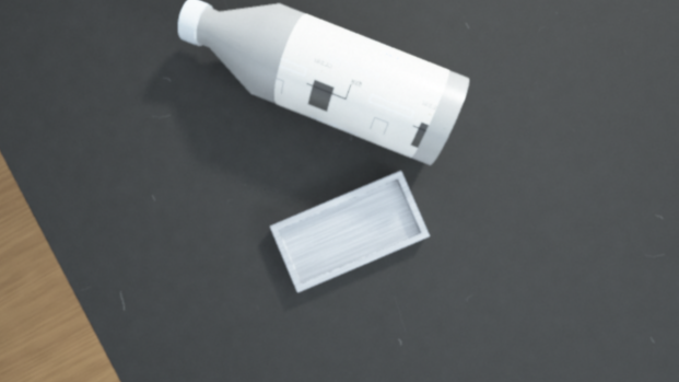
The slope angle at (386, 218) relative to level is 0 deg.
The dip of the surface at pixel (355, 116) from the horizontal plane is 55 deg.
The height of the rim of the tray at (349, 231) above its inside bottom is 10 millimetres.
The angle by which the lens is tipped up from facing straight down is 7 deg.
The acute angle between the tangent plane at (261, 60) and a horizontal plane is 32 deg.
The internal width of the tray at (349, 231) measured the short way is 45 millimetres.
